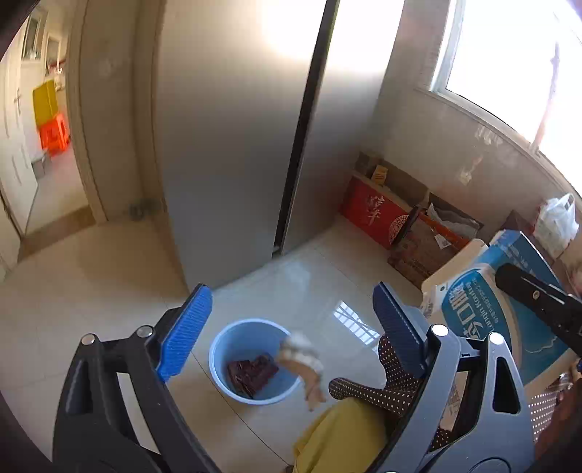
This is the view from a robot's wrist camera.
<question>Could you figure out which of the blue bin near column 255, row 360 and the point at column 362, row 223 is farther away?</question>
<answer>The point at column 362, row 223.</answer>
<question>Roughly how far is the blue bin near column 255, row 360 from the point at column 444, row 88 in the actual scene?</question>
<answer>Approx. 1.722 m.</answer>
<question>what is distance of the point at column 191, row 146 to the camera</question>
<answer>Approx. 0.469 m.</answer>
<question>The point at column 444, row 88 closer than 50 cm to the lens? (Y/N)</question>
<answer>N.</answer>
